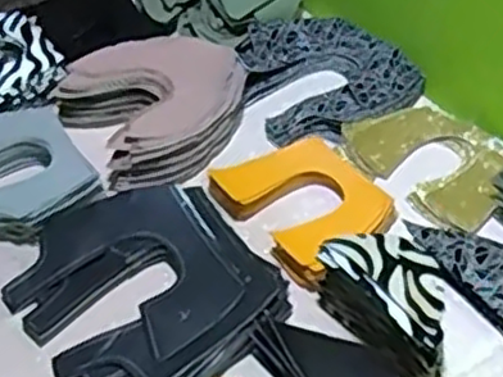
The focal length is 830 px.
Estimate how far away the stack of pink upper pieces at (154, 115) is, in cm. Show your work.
Opposite edges: (57, 103), (243, 103)
Physical size ≈ 19.9 cm
Size in pixels = 243 − 57 = 186 px
Depth = focal length × physical size / size in pixels = 830 × 19.9 / 186 = 88.8 cm
